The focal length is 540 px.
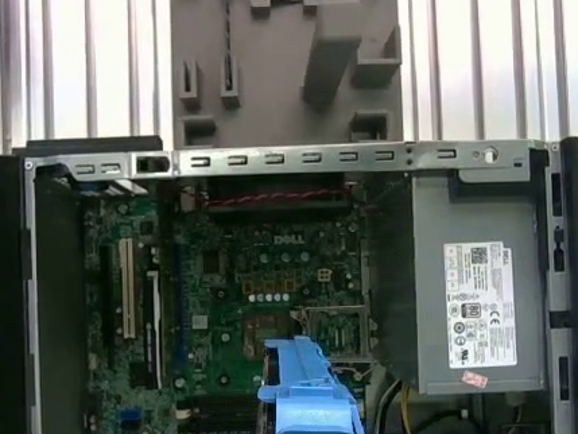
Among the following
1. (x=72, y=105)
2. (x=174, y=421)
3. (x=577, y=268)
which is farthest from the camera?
(x=72, y=105)

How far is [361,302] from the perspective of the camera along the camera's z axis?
1.523ft

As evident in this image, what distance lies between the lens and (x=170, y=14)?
0.510 meters

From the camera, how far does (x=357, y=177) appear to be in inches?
13.61

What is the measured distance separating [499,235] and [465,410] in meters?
0.210

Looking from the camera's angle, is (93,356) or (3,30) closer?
(93,356)

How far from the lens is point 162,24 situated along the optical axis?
51.0 cm

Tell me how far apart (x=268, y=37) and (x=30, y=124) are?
0.770 ft

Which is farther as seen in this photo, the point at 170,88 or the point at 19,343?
the point at 170,88

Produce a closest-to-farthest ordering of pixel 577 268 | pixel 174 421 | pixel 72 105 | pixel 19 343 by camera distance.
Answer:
pixel 19 343 → pixel 577 268 → pixel 174 421 → pixel 72 105

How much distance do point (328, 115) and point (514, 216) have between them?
0.696 feet

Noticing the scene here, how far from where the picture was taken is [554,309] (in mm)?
326

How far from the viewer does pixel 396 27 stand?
47.8 cm

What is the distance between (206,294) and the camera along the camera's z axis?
464 millimetres

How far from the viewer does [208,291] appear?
46.5 centimetres

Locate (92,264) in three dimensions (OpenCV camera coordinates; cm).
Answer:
(-17.3, 4.2, 46.3)

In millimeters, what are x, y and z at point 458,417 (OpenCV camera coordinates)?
(153, 180, 470)

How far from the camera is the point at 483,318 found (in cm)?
33.2

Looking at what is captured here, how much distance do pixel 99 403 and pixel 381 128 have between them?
1.125ft

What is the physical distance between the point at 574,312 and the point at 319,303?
20.5cm

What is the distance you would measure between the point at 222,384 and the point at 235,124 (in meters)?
0.233

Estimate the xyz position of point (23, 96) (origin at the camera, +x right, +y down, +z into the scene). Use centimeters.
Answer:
(-24.7, -11.2, 49.8)

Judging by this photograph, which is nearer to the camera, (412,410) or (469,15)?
(412,410)
